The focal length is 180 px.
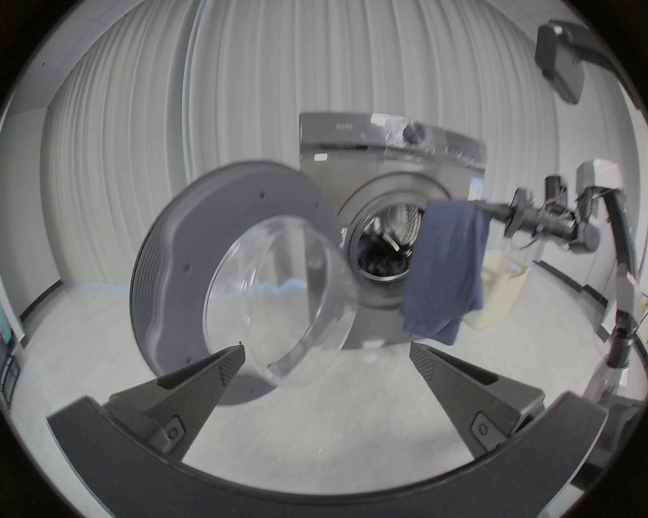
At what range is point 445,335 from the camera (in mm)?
432

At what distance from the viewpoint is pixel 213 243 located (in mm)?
176

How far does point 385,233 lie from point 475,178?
44.4 cm

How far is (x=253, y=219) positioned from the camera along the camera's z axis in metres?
0.217

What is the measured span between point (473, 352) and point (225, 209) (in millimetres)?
1053

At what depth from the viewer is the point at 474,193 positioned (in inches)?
17.25

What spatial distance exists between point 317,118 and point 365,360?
846 millimetres

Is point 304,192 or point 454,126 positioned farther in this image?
point 454,126

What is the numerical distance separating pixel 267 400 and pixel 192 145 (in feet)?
4.204

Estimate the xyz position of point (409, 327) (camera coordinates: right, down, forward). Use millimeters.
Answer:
(242, 199, 449)

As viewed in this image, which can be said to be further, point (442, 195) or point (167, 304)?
point (442, 195)

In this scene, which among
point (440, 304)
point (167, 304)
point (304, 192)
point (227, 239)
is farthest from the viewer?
point (440, 304)

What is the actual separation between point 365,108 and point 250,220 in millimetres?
961

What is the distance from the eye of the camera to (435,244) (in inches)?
14.29

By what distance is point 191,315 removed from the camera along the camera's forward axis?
165 mm

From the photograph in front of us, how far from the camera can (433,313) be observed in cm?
39.7

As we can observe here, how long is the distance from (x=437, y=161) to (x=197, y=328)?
630 mm

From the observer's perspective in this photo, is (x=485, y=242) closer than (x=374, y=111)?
Yes

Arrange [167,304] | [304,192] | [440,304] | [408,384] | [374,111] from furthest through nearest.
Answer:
[374,111] > [408,384] > [440,304] > [304,192] > [167,304]

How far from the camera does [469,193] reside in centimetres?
43.8

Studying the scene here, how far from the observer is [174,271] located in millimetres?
142

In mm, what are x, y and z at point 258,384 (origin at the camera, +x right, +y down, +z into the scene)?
(-124, 242, 278)

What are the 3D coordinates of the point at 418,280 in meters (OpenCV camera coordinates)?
(0.235, 0.055, 0.402)
